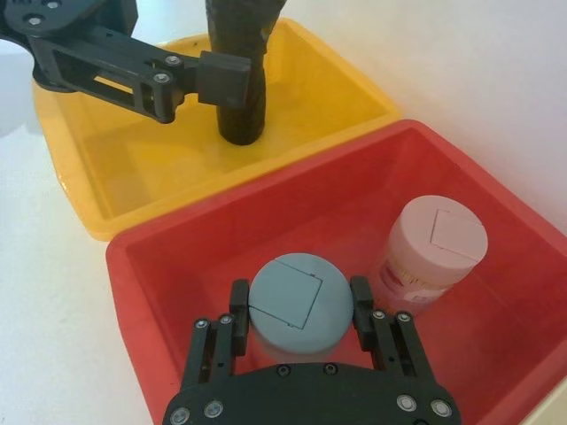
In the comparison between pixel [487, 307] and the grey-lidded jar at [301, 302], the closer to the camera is the grey-lidded jar at [301, 302].
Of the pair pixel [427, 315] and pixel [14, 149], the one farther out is pixel [14, 149].
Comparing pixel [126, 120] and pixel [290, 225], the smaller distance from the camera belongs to pixel [290, 225].
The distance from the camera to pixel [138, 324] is 16.5 cm.
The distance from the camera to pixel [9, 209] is 27.8 cm.
